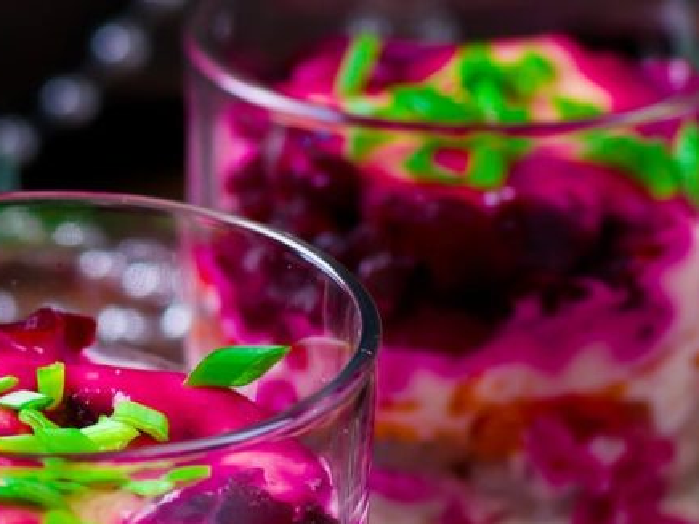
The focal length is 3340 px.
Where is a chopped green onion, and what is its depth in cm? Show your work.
Position in the image: (236, 364)
Endpoints: (185, 382), (290, 351)
Span in the image = √((290 - 185)² + (382 - 351)²) = 109 px
Real span ≈ 1.4 cm
Distance = focal length × real span / span in the image = 3340 × 1.4 / 109 = 42.9 cm
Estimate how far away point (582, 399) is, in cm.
48.3
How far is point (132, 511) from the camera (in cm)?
38.6
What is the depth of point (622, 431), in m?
0.488
